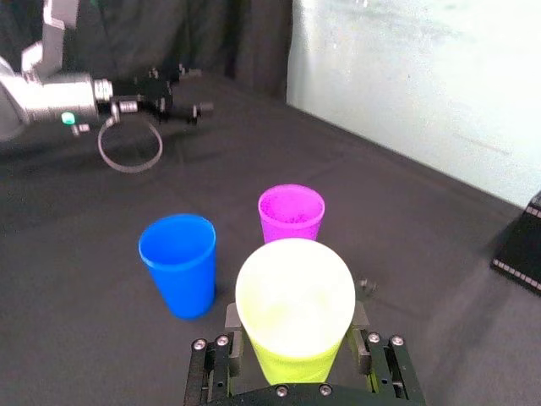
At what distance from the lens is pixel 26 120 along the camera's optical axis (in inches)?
15.98

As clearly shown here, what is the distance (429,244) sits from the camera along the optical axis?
1.300 feet

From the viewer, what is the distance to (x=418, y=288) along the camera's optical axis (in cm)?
34.4

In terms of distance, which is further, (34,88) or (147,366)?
(34,88)

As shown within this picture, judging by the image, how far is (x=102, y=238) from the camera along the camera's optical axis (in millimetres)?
398

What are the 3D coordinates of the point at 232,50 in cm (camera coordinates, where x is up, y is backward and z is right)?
(45.2, -94.8, -11.7)

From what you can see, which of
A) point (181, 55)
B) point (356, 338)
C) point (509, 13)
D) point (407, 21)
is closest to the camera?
point (356, 338)

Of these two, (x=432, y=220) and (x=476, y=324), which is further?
(x=432, y=220)

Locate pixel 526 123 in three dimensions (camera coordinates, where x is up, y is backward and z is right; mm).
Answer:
(162, -631, 483)

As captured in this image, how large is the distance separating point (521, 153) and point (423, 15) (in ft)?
1.153

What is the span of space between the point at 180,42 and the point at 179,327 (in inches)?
30.77

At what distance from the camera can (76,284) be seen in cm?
34.2

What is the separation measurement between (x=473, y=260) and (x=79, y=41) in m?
0.865

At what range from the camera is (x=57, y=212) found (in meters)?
0.435

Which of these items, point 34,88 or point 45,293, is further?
point 34,88

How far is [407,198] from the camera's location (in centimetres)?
47.1

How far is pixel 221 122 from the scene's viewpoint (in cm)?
66.7

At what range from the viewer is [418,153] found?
33.14 inches

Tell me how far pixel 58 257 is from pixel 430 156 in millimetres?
790

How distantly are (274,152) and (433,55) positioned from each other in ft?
1.463

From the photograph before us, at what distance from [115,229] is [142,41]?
0.594 m

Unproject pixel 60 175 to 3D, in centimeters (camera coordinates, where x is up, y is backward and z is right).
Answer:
(5.0, -50.5, -32.6)

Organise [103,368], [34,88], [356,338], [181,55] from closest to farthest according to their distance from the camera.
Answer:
[356,338]
[103,368]
[34,88]
[181,55]
